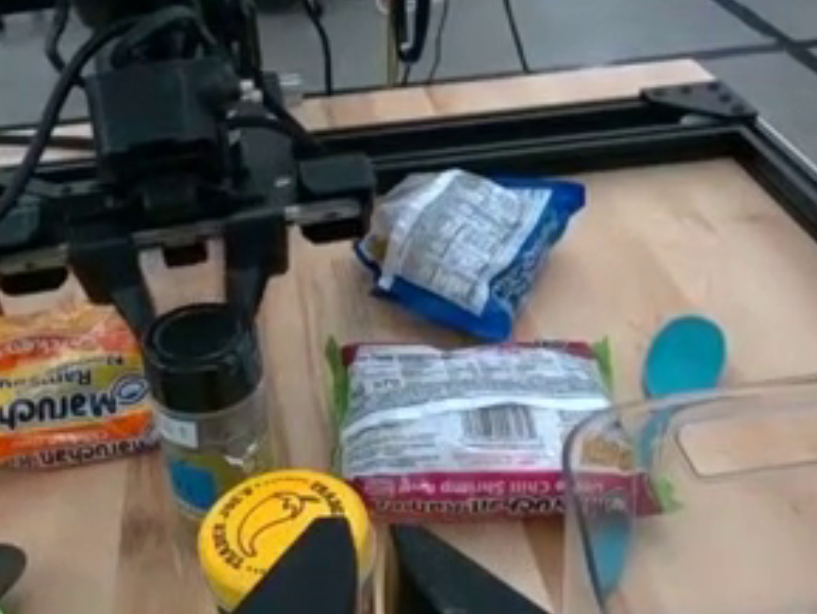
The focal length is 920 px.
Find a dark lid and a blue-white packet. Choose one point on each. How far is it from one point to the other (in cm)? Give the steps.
Dark lid: at (202, 343), depth: about 33.7 cm
Blue-white packet: at (465, 230), depth: about 49.7 cm
Difference across the image: about 14.6 cm
Depth difference = 49.7 - 33.7 = 16.0 cm
Distance = sqrt(difference across the image^2 + depth difference^2) = sqrt(14.6^2 + 16.0^2) = 21.7 cm
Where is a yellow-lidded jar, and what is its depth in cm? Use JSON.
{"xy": [258, 522], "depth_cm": 26.2}
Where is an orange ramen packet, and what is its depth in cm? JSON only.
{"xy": [38, 389], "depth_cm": 44.8}
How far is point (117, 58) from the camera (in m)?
0.361
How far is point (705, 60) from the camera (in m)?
3.021
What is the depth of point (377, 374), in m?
0.423
